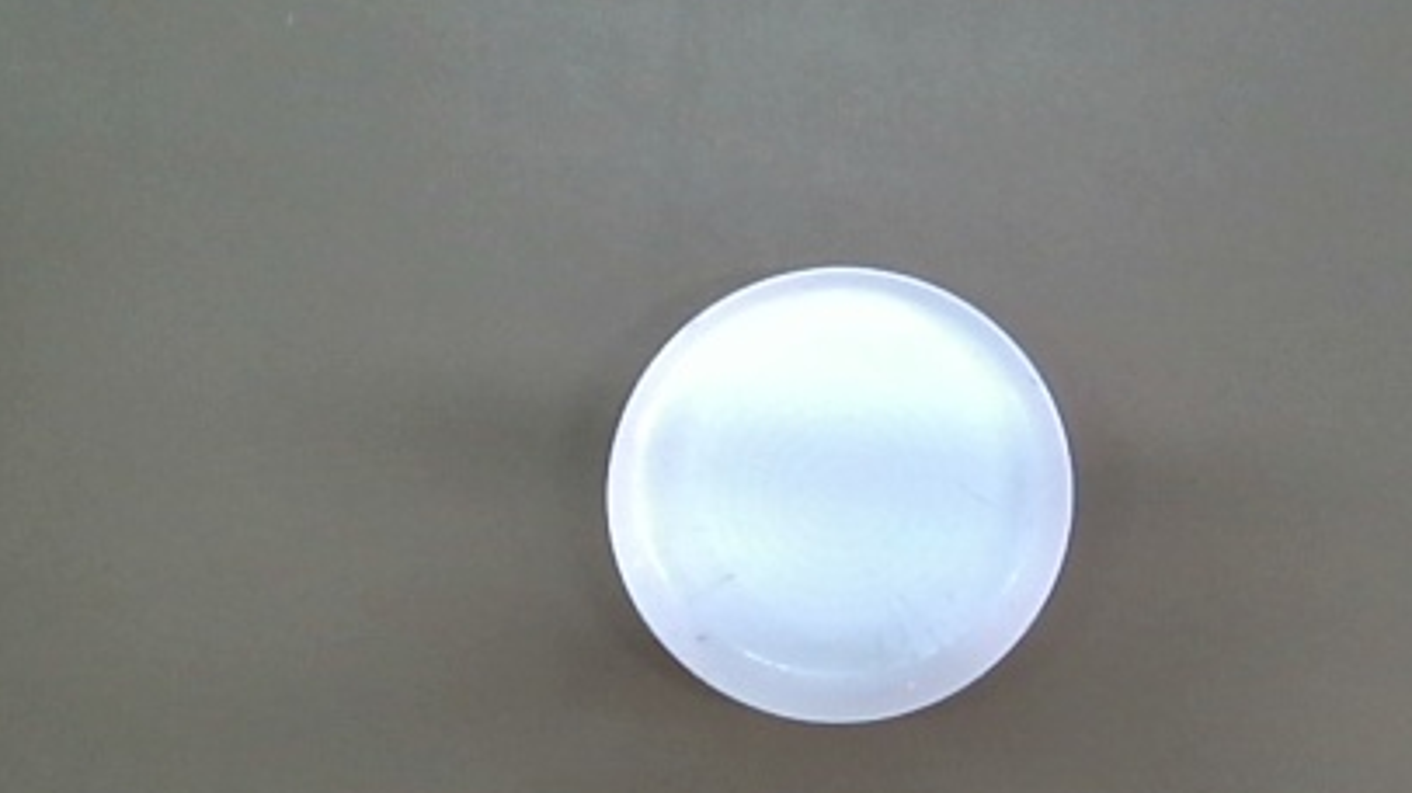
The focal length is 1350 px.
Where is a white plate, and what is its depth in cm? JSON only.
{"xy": [839, 457], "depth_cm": 54.4}
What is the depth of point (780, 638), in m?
0.557
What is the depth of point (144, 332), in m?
0.536
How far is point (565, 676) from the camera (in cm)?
56.5
